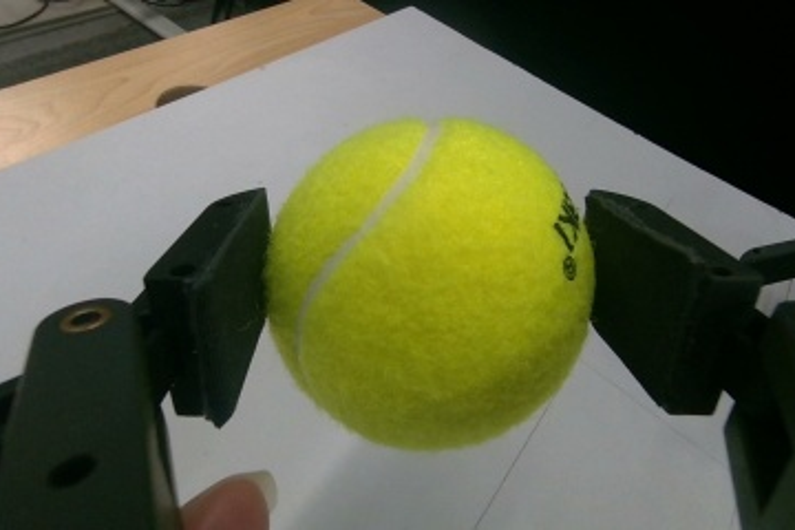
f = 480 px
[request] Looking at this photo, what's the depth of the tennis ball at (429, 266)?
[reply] 8.3 centimetres from the camera.
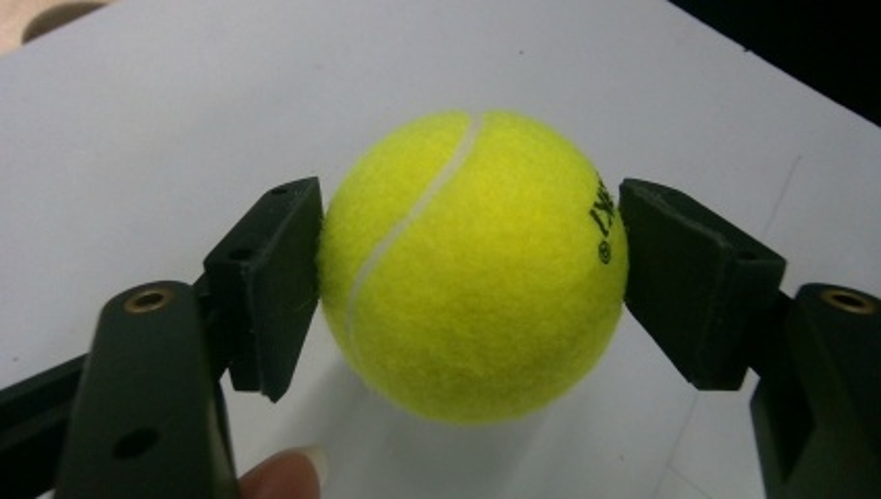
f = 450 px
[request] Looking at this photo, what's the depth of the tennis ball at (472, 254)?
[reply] 8.2 centimetres from the camera.
